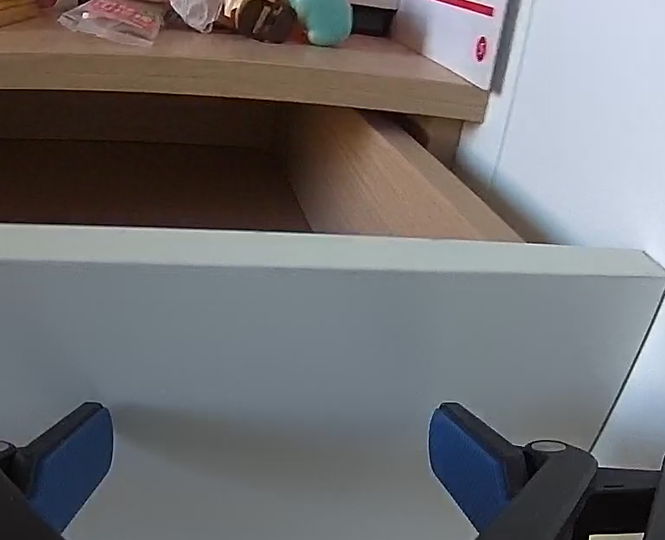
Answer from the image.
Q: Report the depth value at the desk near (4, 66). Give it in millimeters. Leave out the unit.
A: 246
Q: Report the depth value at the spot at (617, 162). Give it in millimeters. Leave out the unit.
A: 230
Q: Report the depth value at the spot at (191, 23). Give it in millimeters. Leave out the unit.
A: 333
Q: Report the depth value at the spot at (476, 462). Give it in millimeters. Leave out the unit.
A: 111
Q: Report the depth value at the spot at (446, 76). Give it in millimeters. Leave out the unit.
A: 323
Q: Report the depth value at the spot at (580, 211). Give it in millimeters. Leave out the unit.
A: 252
